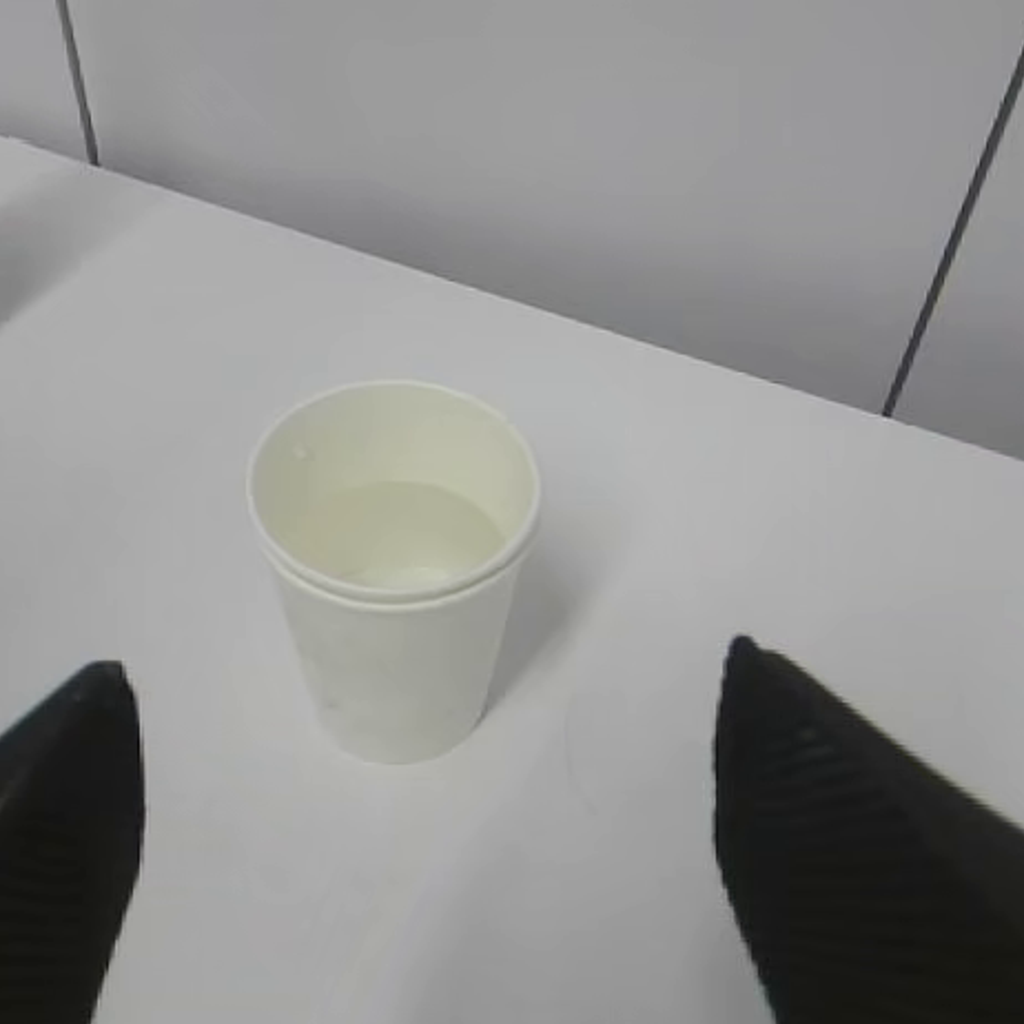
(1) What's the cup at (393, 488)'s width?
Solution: Somewhere near 65 millimetres.
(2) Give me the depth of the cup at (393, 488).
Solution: 318 millimetres or so.
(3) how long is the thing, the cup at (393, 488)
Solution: Best guess, 102 millimetres.
